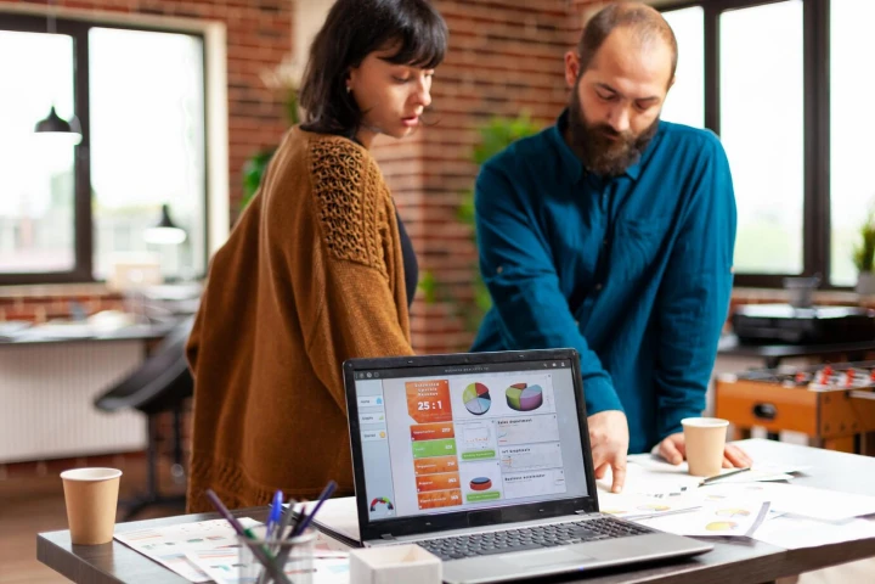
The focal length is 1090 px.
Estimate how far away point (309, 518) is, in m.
1.151
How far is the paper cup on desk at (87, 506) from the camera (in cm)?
142.1
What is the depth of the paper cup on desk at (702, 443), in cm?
179.6
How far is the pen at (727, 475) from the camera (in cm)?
177.9
